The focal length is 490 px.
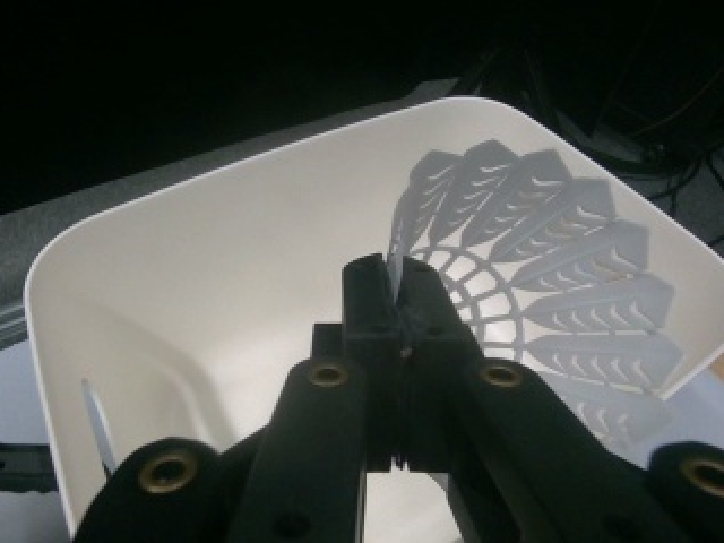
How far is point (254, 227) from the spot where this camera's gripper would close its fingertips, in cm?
17.0

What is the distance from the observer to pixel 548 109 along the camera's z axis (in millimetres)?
1373

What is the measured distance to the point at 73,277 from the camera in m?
0.215

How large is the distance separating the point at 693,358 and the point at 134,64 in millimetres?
1166

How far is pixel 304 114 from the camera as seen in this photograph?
4.527 ft

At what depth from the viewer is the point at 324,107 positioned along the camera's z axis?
4.589 ft

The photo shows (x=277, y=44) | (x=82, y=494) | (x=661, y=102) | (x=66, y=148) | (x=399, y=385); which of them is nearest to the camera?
(x=399, y=385)

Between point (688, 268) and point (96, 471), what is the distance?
254mm

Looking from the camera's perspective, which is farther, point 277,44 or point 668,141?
point 668,141

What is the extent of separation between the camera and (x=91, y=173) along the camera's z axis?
3.843 ft

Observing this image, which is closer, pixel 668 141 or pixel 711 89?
pixel 711 89

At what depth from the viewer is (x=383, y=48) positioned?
1354 millimetres

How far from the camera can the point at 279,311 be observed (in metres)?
0.331

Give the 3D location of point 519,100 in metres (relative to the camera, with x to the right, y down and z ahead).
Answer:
(0.450, -0.491, 1.434)

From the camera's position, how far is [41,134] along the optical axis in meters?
1.046

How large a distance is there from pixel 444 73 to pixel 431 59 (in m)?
0.084

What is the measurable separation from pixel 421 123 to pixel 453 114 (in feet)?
0.067

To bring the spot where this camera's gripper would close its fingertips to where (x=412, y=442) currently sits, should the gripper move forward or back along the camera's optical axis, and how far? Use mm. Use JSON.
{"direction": "back", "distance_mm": 34}

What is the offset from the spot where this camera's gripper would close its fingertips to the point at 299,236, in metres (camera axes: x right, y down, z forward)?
(-0.040, -0.027, 0.182)

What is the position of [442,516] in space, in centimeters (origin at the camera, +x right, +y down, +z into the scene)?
(4.4, 13.5, 27.3)

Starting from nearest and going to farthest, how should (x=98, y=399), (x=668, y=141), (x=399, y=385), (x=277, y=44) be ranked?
(x=399, y=385)
(x=98, y=399)
(x=277, y=44)
(x=668, y=141)

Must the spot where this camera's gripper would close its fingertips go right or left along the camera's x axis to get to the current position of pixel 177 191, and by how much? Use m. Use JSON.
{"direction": "left", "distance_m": 0.089}

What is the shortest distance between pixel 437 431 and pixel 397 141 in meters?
0.227

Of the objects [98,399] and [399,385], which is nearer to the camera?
[399,385]

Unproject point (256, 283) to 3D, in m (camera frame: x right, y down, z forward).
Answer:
(-0.065, 0.008, 0.301)

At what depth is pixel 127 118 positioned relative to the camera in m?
1.124

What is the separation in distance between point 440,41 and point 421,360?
152.6 centimetres
